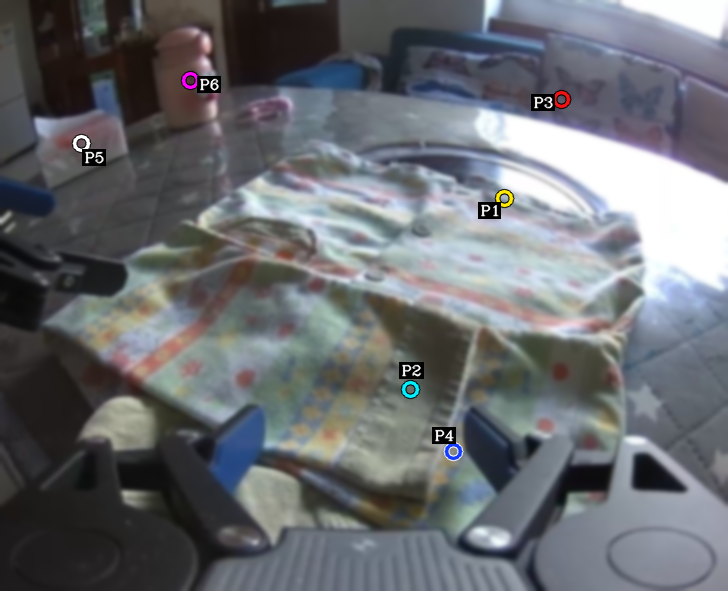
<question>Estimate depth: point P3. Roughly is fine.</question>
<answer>Approximately 1490 mm.</answer>
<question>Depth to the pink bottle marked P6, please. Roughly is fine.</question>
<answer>Roughly 510 mm.</answer>
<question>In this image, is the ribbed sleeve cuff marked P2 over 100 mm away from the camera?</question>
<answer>yep</answer>
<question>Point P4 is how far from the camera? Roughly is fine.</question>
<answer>It's roughly 160 mm from the lens.</answer>
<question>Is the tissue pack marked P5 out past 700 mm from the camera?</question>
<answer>nope</answer>
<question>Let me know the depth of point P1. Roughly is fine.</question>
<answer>About 347 mm from the camera.</answer>
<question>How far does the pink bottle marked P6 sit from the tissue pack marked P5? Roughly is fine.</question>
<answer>Around 179 mm, point to point.</answer>
